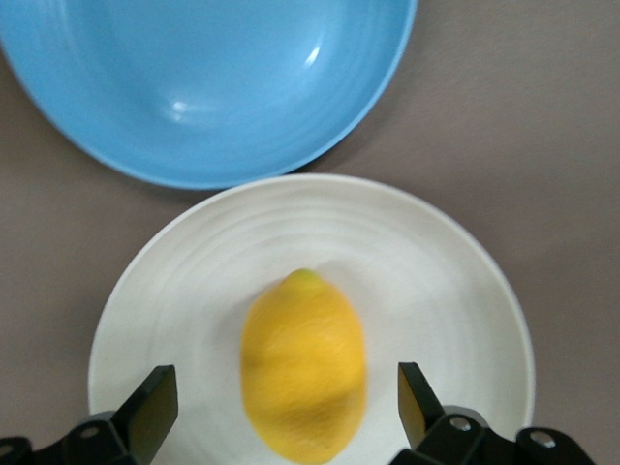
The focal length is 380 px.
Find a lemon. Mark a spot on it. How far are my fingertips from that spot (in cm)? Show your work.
Where the fingertips would meet: at (287, 370), depth ≈ 16.4 cm
Lemon: at (302, 363), depth ≈ 17.3 cm
Ahead = object depth - fingertip depth = 17.3 - 16.4 = 0.9 cm
Right of the fingertips ≈ 0.6 cm
Down from the fingertips ≈ 0.0 cm
Distance = √(ahead² + right² + down²) = √(0.9² + 0.6² + 0.0²) = 1.1 cm
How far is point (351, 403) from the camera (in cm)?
18.0
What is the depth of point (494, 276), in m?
0.178
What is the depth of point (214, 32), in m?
0.191
